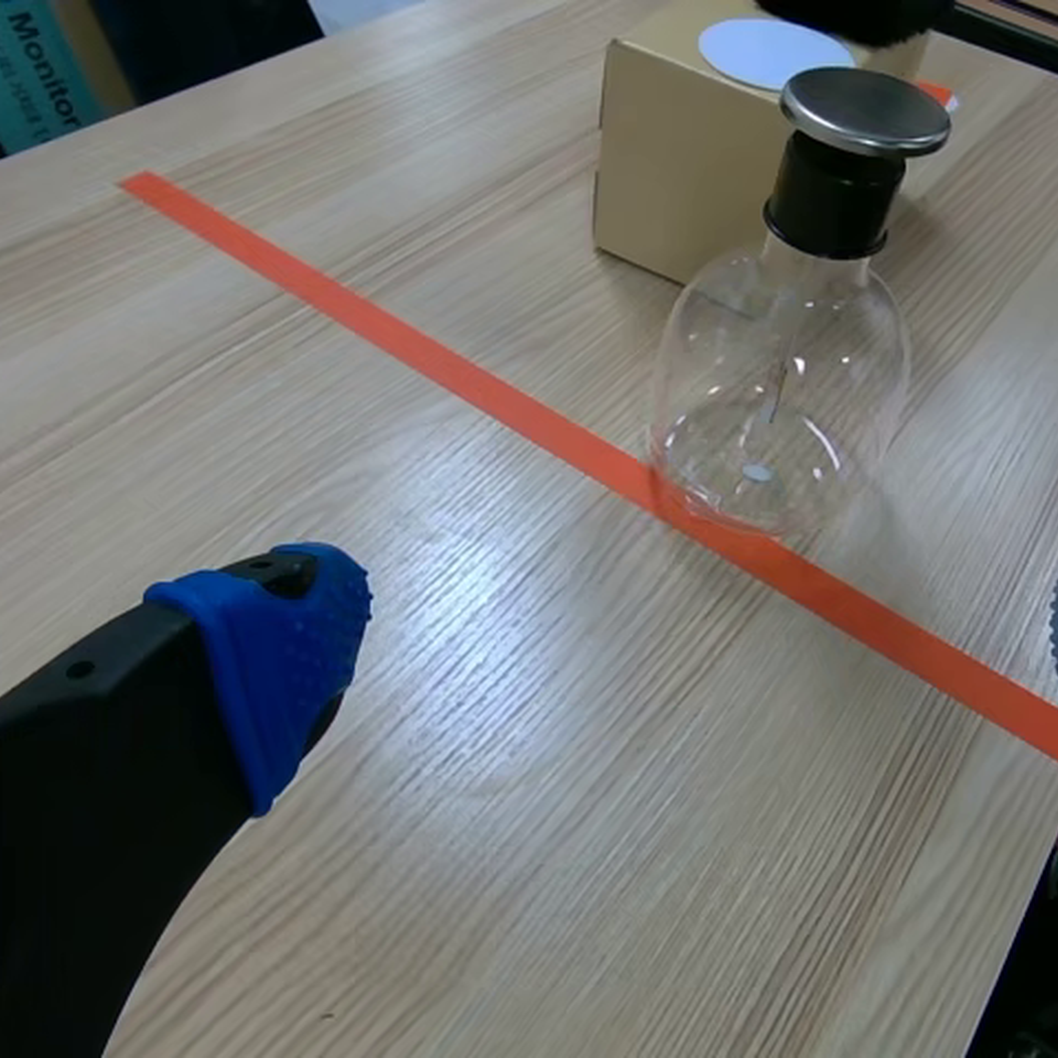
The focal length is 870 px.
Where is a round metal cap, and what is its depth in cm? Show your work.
Location: (860, 111)
Endpoints: (784, 92), (949, 133)
Size in pixels = √((949 - 784)² + (133 - 92)²) = 170 px
Actual size ≈ 4.7 cm
Distance = focal length × actual size / size in pixels = 870 × 4.7 / 170 = 24.1 cm
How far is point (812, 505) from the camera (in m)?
0.336
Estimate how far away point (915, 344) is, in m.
0.419
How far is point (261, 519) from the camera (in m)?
0.324
